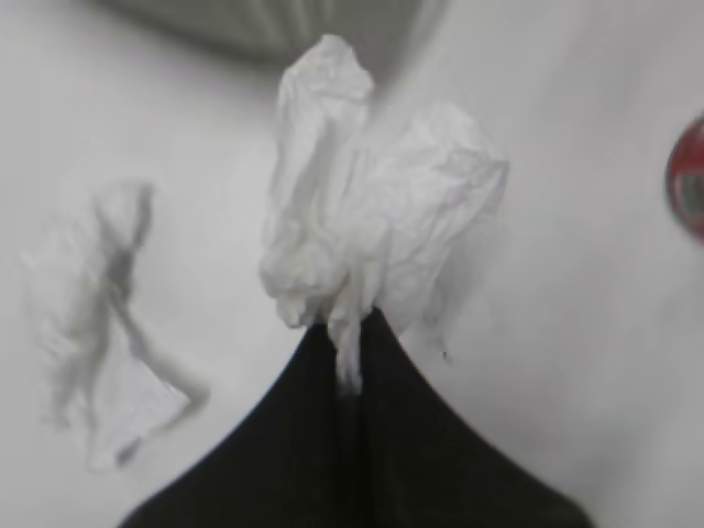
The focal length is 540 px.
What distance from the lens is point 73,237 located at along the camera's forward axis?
221mm

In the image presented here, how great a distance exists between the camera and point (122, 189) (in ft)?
0.753

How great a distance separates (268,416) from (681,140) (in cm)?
20.9

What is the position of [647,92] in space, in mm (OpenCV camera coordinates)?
(119, -61, 222)

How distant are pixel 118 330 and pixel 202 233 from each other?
54mm

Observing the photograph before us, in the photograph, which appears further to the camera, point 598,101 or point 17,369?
point 17,369

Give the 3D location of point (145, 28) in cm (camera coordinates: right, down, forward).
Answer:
(-8.9, -9.2, 23.1)

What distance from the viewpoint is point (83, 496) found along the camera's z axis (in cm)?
24.8

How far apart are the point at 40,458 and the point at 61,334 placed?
0.071 meters

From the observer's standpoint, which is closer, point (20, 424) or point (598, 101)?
point (598, 101)

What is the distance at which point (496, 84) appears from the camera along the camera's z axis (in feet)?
0.737

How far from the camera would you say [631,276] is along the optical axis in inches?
8.97

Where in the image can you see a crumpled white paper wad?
[370,220]

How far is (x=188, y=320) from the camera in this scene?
0.241 metres

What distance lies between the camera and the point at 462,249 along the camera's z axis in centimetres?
23.1

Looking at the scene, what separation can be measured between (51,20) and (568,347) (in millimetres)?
262

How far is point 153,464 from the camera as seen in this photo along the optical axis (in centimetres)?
24.5
